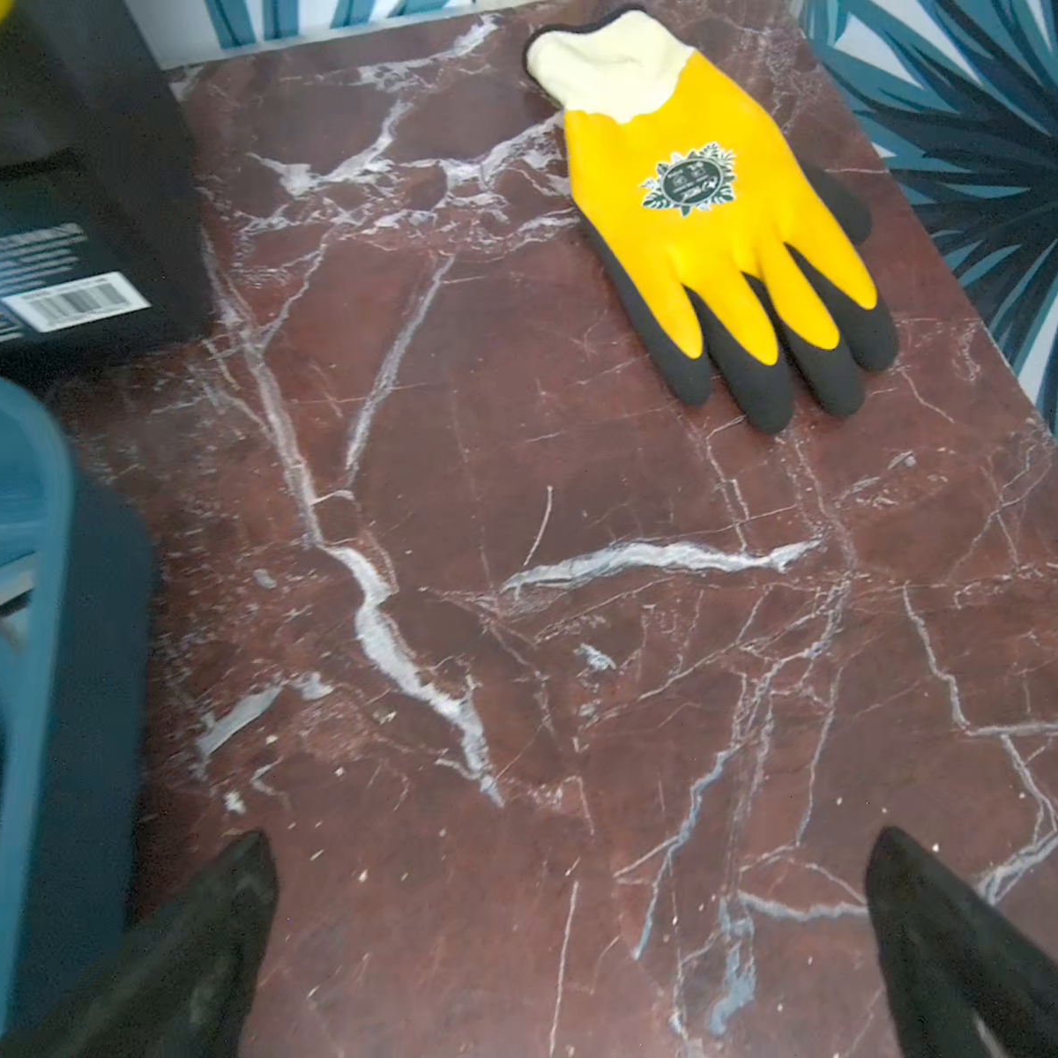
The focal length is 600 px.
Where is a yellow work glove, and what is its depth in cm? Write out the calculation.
Location: (738, 273)
Endpoints: (606, 267), (802, 167)
Size in pixels = √((802 - 606)² + (267 - 167)²) = 220 px
True size ≈ 10.0 cm
Distance = focal length × true size / size in pixels = 600 × 10.0 / 220 = 27.3 cm
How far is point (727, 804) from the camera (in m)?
0.215
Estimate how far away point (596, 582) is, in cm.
24.2
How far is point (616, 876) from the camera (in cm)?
20.7
